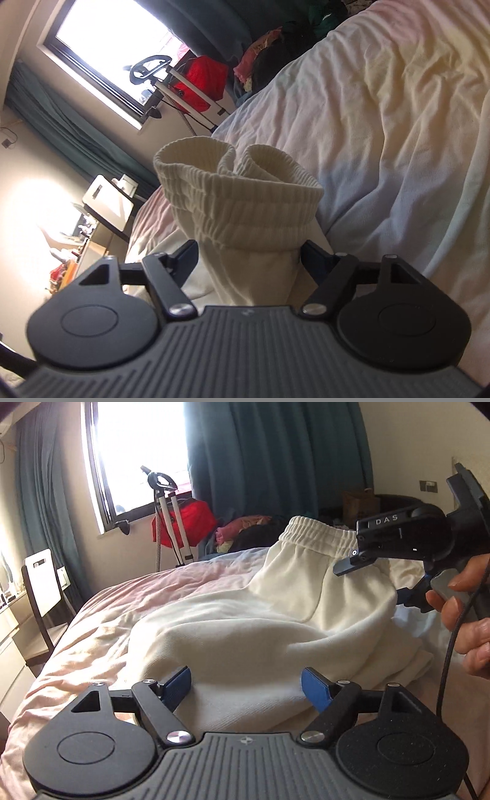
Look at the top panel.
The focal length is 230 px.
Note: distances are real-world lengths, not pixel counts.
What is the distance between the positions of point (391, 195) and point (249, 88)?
1.210 metres

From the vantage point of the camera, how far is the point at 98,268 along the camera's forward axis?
74 millimetres

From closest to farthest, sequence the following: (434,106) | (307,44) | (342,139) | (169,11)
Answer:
(434,106)
(342,139)
(307,44)
(169,11)

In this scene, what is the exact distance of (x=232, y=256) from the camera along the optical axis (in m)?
0.120

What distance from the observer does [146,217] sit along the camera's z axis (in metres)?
0.644

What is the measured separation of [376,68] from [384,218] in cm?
25.9

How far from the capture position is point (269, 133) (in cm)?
40.5

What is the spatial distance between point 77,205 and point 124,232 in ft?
2.109

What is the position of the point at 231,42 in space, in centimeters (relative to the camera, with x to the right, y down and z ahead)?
(-11.8, -94.0, 123.0)

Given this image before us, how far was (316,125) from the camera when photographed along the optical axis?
0.311m

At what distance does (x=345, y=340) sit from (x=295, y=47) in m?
1.071

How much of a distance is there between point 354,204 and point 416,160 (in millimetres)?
75

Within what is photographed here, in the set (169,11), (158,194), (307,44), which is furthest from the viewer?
(169,11)

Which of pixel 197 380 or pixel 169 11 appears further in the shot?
pixel 169 11

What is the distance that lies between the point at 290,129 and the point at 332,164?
0.132 metres

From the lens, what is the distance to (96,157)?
1666 millimetres

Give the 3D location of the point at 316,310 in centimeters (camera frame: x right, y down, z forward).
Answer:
(1.9, 3.4, 5.7)

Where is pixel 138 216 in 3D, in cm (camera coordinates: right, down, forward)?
(-37.6, 8.8, 70.4)

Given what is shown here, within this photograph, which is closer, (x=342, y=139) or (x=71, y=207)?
(x=342, y=139)

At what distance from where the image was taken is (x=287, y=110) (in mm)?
402

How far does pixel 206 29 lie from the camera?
116.2 centimetres

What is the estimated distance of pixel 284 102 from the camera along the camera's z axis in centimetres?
43.2

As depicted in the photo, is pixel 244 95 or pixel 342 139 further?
pixel 244 95
